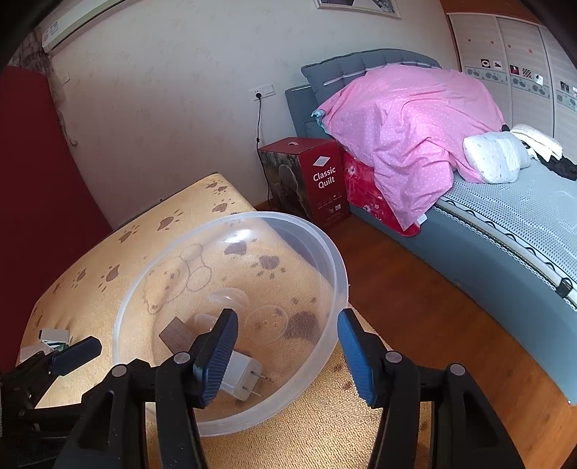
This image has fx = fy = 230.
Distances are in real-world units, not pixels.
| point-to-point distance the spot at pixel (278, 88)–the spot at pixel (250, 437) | 1.80 m |
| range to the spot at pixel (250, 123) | 1.47 m |
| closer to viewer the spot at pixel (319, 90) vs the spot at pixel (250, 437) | the spot at pixel (250, 437) |
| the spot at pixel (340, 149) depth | 1.27 m |
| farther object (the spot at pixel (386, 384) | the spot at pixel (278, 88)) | the spot at pixel (278, 88) |
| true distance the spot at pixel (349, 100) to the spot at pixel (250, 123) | 0.69 m |
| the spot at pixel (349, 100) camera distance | 1.21 m |
